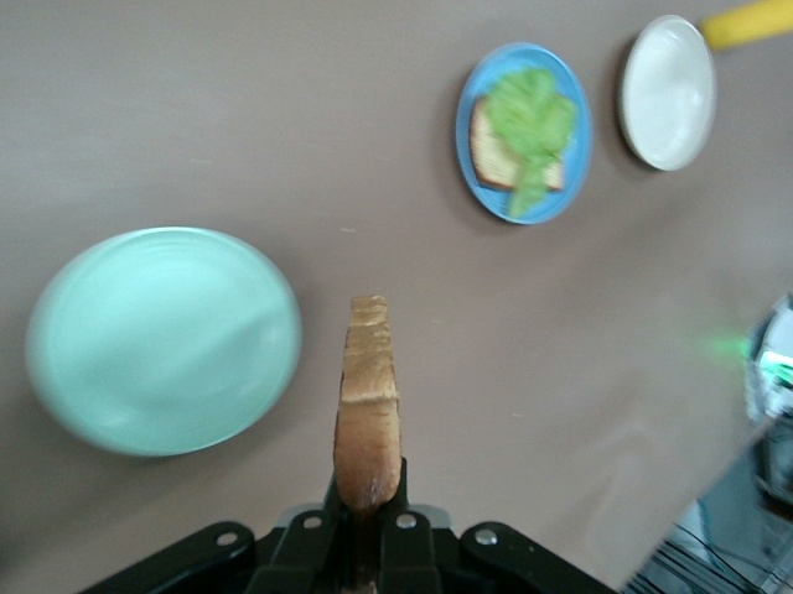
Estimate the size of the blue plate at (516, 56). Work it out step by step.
Actual size ≈ 20.2 cm
Opposite edges: (524, 43), (524, 223)
Size in pixels = 223 − 43 = 180 px
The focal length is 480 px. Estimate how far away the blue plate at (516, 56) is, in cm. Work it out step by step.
Depth = focal length × actual size ÷ size in pixels = 480 × 20.2 ÷ 180 = 53.9 cm
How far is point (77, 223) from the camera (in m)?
0.38
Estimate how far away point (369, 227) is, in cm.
50.5
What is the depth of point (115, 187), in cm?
38.9
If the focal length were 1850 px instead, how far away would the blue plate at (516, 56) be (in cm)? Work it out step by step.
Depth = focal length × actual size ÷ size in pixels = 1850 × 20.2 ÷ 180 = 207.6 cm
